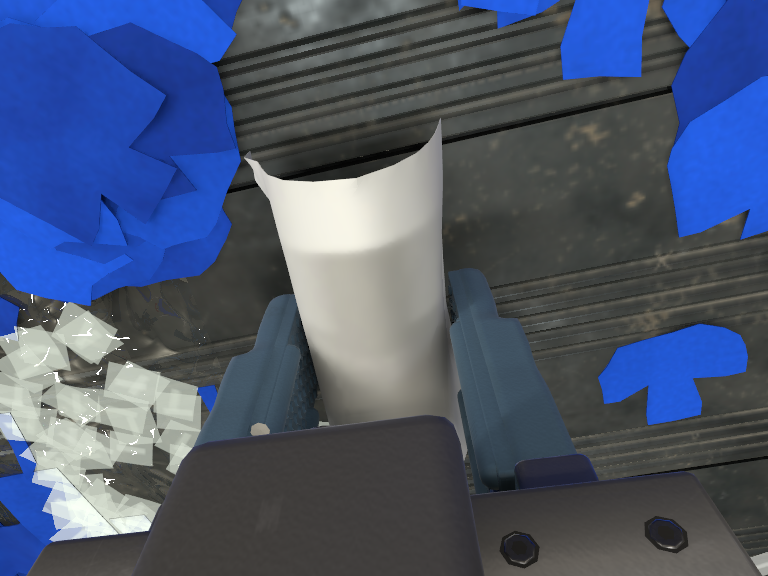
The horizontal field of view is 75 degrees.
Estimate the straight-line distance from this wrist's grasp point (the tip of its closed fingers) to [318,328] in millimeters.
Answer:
38

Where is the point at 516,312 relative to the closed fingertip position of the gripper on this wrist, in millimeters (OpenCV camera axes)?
(56, 0, 48)

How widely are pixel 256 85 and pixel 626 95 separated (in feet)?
0.402

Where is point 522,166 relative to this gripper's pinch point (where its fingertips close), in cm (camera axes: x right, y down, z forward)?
(5.0, -5.3, 1.9)

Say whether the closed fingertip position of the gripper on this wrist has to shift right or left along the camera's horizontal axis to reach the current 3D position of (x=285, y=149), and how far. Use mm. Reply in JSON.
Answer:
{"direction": "left", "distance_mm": 34}

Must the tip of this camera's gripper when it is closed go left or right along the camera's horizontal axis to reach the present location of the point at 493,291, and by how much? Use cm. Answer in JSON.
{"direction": "right", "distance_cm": 4.5}

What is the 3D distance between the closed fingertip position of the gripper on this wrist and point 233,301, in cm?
7.6

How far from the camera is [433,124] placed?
0.170 metres

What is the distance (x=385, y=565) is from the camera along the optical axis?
4.1cm

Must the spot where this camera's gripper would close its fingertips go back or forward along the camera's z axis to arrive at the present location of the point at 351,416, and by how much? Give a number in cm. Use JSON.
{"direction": "back", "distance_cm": 2.5}

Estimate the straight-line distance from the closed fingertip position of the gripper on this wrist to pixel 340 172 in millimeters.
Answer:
57

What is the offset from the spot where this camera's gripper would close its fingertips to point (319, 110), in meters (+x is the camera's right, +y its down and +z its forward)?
(-0.021, -0.070, 0.011)

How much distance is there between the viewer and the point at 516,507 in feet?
0.221

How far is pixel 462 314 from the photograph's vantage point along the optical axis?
0.419 ft

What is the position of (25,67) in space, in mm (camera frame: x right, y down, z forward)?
(-112, -69, 156)

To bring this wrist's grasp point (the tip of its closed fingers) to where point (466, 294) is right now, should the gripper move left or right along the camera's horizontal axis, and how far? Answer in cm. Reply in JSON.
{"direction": "right", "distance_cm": 2.3}

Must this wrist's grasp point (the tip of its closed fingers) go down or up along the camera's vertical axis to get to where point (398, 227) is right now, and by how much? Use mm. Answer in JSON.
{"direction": "up", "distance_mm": 23}

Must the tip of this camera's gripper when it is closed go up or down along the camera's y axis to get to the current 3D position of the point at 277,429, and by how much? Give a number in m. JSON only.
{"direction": "down", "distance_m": 0.020}

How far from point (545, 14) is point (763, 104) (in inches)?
3.11

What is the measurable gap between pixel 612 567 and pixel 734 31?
0.553ft
